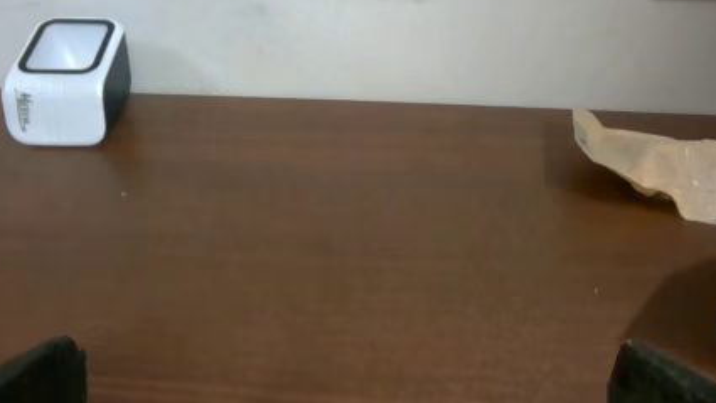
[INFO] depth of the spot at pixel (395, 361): 0.31 metres
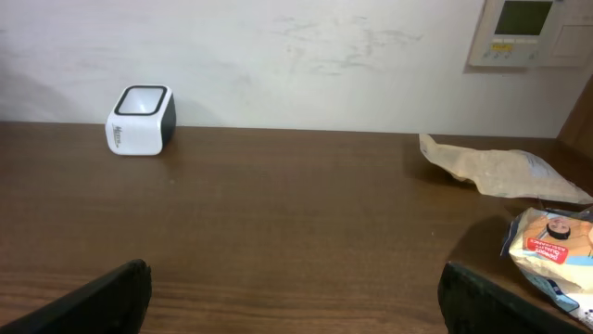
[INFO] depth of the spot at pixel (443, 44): 0.54 metres
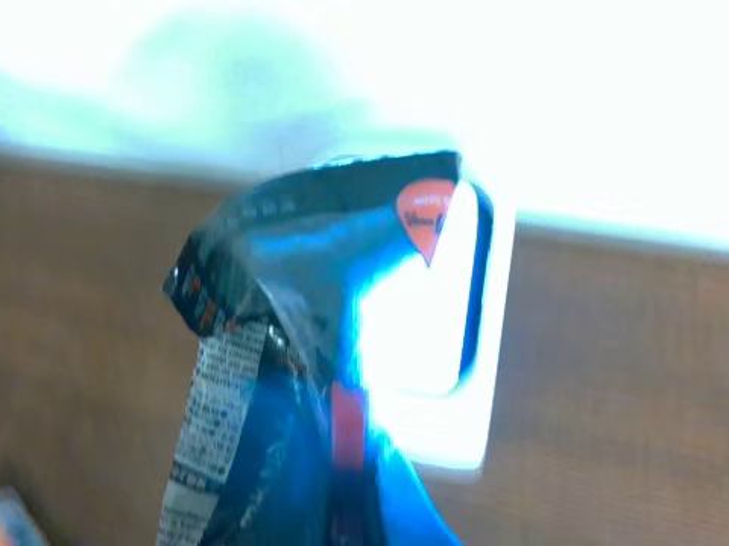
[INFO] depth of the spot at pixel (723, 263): 0.26 metres
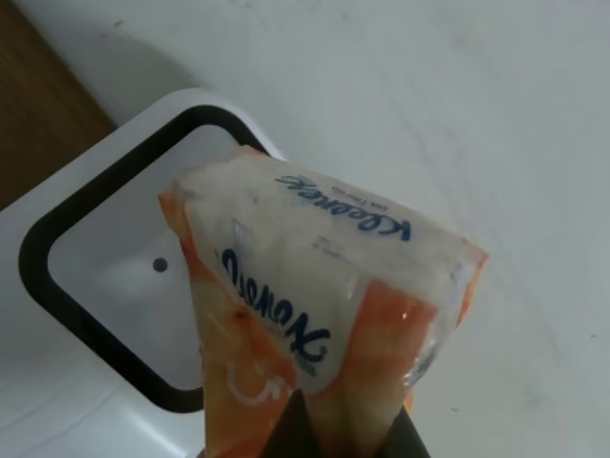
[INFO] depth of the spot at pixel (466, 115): 0.19 metres
